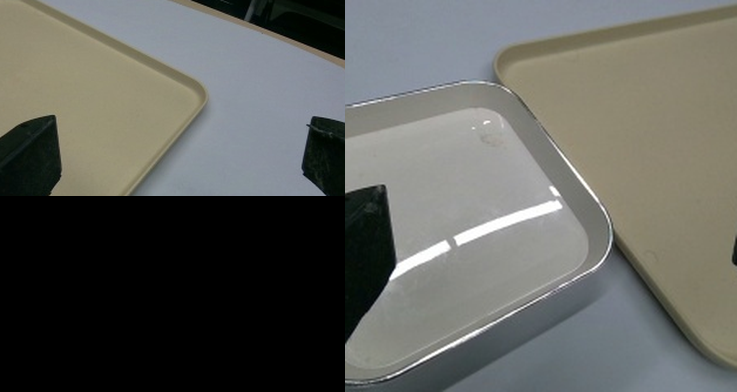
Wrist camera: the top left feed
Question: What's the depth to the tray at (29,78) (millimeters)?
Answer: 274

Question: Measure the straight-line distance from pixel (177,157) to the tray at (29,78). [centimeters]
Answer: 18.5

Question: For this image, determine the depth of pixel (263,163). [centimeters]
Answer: 25.2

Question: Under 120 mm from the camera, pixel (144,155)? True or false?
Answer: False

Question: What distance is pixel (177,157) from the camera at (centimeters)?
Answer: 23.6

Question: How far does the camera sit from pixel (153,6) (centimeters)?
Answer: 49.4

